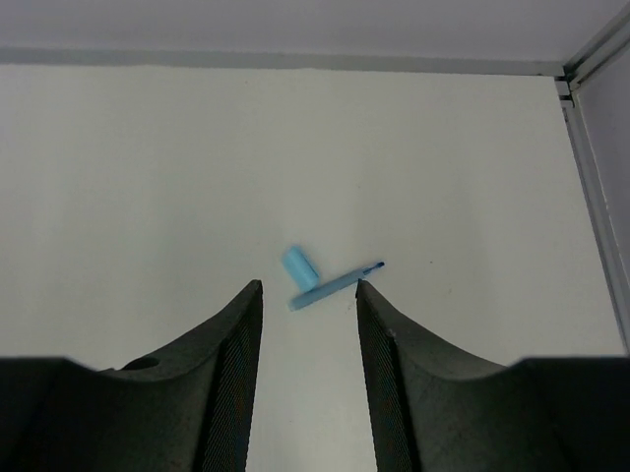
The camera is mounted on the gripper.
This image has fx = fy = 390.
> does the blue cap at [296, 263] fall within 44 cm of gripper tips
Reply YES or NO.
YES
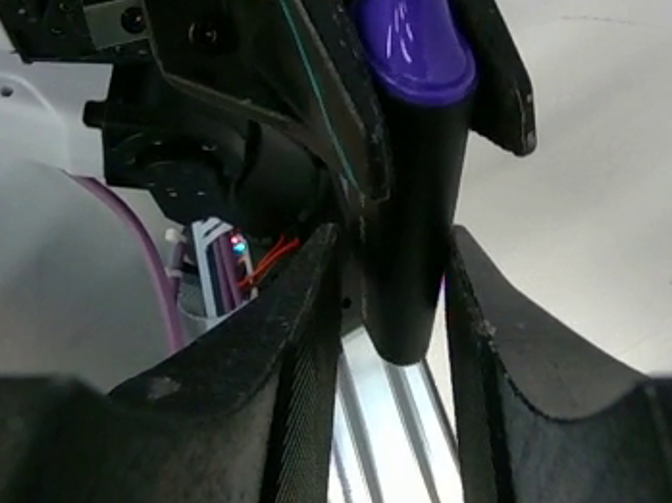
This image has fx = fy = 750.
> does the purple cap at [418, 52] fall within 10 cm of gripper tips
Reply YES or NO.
YES
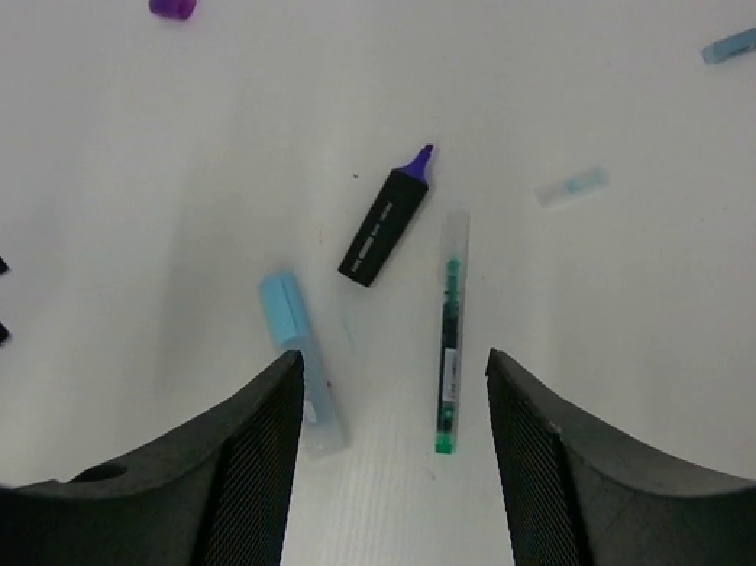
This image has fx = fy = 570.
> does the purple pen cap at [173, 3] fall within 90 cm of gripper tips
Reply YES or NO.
YES
